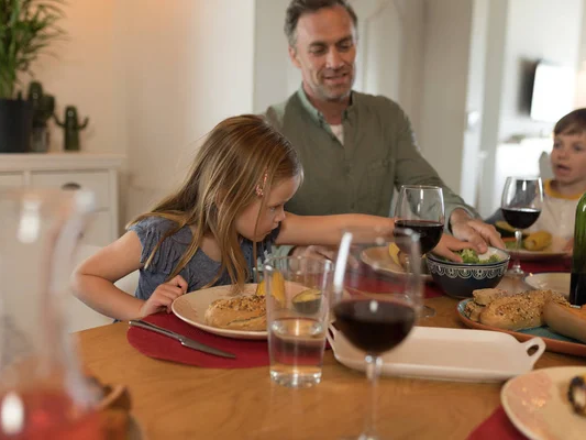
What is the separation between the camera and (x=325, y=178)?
2.21 metres

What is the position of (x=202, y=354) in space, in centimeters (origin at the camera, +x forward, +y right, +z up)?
(82, -13, -19)

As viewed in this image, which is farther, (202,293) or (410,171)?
(410,171)

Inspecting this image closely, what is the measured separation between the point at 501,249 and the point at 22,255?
1.15 m

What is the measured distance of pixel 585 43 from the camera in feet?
15.2

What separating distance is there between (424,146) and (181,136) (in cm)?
164

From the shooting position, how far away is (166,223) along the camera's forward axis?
1.35 meters

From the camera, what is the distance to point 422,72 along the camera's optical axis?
3784mm

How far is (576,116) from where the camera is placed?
7.95ft

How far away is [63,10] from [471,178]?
269cm

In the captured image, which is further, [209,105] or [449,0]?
[449,0]

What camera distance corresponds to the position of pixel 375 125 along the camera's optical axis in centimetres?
229

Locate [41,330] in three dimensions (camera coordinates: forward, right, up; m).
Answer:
(0.38, -0.17, -0.07)

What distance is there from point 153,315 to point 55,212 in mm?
636

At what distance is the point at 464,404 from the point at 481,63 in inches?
132

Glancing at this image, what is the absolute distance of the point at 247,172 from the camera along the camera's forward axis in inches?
51.2

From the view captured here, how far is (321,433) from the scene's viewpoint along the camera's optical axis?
0.62 meters

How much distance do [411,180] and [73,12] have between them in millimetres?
2185

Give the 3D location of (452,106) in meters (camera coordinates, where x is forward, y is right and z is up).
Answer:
(3.66, 1.02, 0.73)

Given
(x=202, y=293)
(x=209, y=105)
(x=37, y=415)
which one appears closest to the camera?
(x=37, y=415)

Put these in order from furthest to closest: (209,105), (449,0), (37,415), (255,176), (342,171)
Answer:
1. (449,0)
2. (209,105)
3. (342,171)
4. (255,176)
5. (37,415)

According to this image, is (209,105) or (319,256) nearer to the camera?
(319,256)

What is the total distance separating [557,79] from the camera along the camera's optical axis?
4631 millimetres
